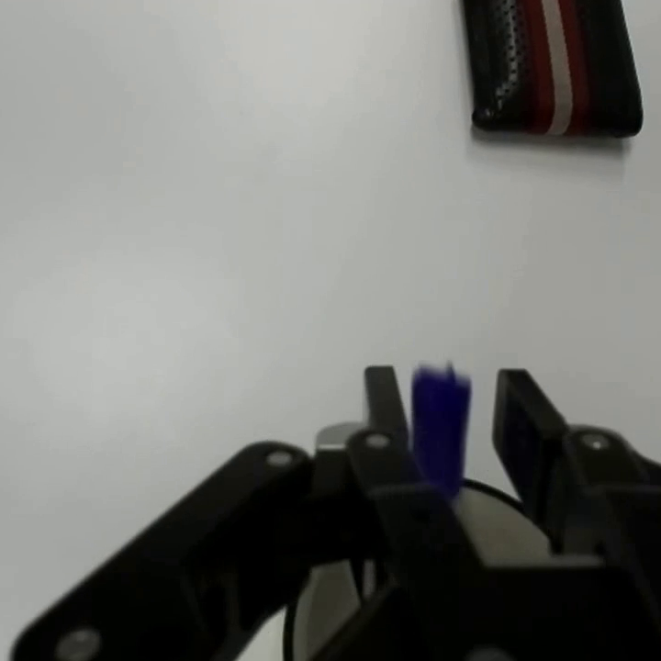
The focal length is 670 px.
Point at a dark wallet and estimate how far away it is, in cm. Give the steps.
Location: (557, 88)
Edge pixels: (471, 68), (634, 68)
Size in the image = 634 − 471 = 163 px
True size ≈ 8.5 cm
Depth = focal length × true size ÷ size in the image = 670 × 8.5 ÷ 163 = 34.9 cm
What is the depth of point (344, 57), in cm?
36.3
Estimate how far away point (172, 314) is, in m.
0.305
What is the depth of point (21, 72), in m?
0.330
